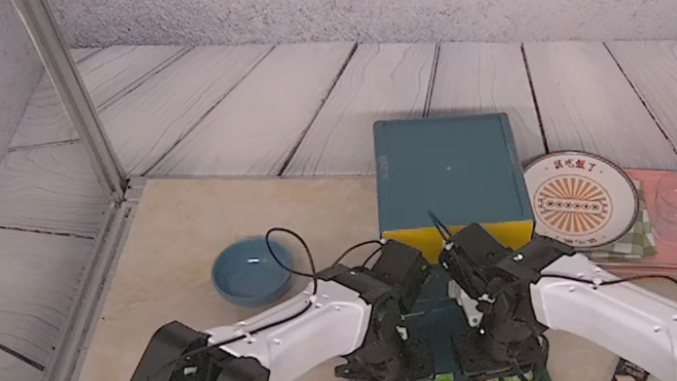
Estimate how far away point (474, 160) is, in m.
0.946
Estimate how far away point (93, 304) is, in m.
1.104
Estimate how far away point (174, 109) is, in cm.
116.8
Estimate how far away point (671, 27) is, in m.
1.066
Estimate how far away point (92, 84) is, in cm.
112.9
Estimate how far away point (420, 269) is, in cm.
82.4
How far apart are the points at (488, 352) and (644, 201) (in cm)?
47.3
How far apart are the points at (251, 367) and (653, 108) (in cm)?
85.7
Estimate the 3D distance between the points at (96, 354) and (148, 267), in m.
0.156
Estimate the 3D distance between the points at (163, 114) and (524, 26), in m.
0.577
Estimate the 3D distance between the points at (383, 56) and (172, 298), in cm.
47.6
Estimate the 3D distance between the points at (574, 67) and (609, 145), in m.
0.177
